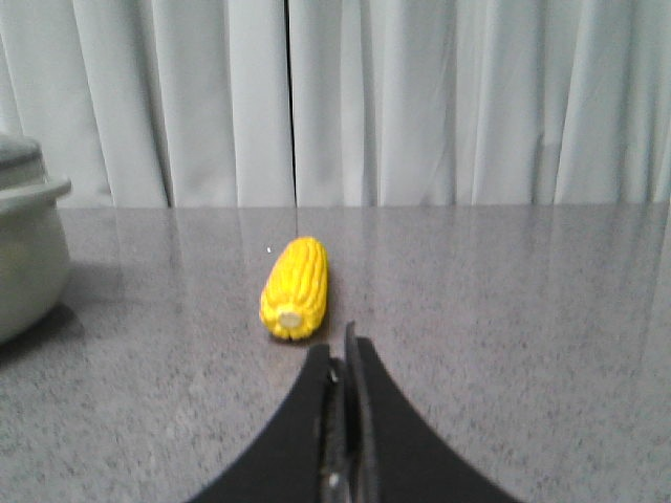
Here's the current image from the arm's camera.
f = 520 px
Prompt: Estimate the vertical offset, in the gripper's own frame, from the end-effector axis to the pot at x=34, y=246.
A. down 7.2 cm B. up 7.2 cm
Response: A. down 7.2 cm

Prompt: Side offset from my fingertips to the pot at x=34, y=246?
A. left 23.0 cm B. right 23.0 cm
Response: A. left 23.0 cm

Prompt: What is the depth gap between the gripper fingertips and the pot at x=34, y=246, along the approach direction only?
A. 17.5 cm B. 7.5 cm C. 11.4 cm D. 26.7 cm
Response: D. 26.7 cm

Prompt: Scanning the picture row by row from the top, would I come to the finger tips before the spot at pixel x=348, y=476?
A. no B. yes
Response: B. yes

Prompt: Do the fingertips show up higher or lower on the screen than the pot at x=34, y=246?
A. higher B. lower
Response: B. lower

